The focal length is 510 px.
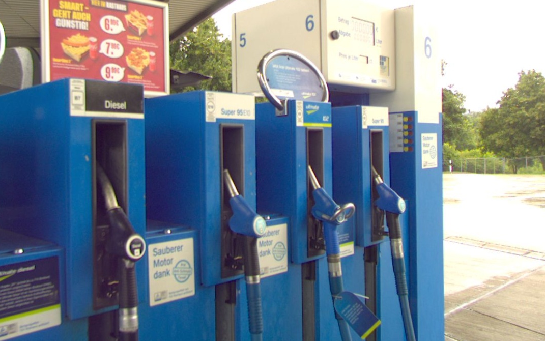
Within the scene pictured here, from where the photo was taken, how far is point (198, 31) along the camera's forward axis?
1.53 metres

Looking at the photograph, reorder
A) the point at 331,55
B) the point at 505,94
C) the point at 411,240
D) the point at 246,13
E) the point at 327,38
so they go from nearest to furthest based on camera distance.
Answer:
the point at 327,38 → the point at 331,55 → the point at 246,13 → the point at 411,240 → the point at 505,94

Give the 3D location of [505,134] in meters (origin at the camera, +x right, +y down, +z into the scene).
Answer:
(23.89, -3.72, 55.89)

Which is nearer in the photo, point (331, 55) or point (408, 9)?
point (331, 55)

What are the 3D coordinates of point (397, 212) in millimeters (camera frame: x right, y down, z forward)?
(3007, 981, 12874)

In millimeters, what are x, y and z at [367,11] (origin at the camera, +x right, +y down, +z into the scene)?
(327, -533, 1801)

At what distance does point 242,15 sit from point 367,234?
7.94 meters

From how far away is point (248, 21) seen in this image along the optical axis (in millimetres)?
2182

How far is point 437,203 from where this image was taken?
16.0 meters

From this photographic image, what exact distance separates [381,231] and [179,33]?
8950mm

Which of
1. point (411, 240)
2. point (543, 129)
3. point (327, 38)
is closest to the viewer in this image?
point (327, 38)

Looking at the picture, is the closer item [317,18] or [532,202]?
[317,18]

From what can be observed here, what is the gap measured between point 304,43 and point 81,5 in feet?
3.10

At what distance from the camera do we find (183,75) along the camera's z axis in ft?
5.36

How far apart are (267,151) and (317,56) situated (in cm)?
42

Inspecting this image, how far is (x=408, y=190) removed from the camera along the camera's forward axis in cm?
2106

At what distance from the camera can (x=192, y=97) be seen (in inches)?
66.1

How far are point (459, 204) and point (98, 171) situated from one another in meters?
14.8

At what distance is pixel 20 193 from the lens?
2.26 meters

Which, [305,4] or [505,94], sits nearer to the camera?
[305,4]

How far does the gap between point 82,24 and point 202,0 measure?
37 centimetres

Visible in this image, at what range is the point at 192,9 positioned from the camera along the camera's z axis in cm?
151

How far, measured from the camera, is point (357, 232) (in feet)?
32.2
